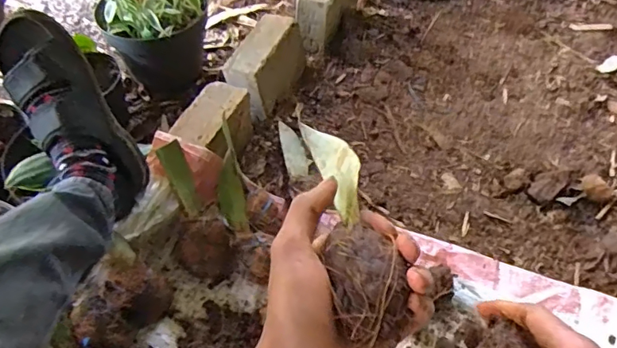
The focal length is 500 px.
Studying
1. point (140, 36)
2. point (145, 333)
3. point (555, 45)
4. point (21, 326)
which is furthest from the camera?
point (555, 45)

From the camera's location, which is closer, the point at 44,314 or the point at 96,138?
the point at 44,314

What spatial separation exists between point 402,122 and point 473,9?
0.457m

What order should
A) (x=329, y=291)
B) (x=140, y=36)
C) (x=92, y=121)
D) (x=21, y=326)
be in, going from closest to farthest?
(x=329, y=291), (x=21, y=326), (x=92, y=121), (x=140, y=36)

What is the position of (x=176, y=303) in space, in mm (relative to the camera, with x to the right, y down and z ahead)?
(-197, 190, 750)

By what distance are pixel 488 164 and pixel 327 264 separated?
2.544ft

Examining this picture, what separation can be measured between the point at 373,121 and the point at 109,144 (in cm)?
54.9

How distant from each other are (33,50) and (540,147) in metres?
0.902

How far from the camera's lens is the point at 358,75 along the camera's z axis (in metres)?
1.107

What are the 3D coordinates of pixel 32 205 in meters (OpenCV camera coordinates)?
(-0.297, 0.032, 0.530)

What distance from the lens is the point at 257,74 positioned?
0.917m

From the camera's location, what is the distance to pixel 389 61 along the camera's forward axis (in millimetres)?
1133

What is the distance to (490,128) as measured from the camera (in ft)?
3.403

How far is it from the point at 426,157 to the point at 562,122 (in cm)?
31.1

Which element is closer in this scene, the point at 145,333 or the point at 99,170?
the point at 99,170

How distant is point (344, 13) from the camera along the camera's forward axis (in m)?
1.135

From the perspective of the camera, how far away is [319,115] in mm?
1022

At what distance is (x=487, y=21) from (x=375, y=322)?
1.170 m

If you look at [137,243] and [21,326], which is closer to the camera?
[21,326]

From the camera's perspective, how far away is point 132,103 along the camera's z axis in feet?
3.422

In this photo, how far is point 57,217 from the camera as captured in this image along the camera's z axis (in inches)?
20.74

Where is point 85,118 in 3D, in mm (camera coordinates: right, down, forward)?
(-287, -72, 629)

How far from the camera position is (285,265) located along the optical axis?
0.281 m
